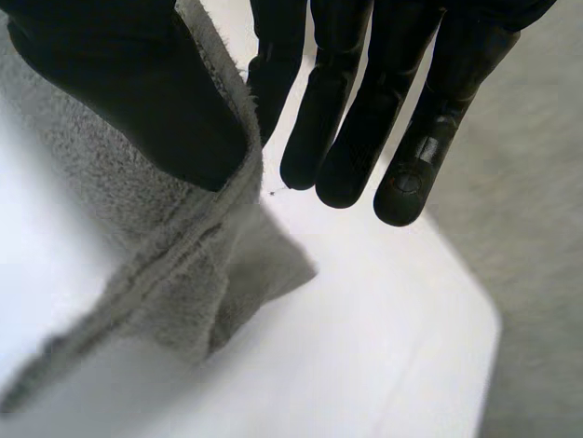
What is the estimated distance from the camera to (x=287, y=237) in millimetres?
471

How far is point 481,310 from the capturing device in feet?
2.295

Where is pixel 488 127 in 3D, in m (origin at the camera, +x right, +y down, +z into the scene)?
(0.339, -0.158, 0.630)

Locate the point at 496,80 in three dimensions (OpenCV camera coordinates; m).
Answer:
(0.339, -0.229, 0.603)

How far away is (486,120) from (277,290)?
18.75 inches

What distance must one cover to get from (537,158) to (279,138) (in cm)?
42.7

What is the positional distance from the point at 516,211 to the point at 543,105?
0.585 ft

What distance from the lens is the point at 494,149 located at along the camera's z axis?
636mm

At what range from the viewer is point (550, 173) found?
23.70 inches

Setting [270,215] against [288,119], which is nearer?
[270,215]

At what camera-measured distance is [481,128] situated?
25.04 inches

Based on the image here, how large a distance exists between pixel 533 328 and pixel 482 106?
422 mm

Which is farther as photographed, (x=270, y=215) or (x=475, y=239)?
(x=475, y=239)

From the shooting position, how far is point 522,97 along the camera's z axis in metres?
0.591

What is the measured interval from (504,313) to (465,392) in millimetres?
233

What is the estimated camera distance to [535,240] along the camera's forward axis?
645 mm

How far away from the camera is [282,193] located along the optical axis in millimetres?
504

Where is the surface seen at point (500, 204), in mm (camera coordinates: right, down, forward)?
(374, -26, 657)

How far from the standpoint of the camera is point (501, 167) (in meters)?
0.638

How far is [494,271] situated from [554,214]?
0.146 metres
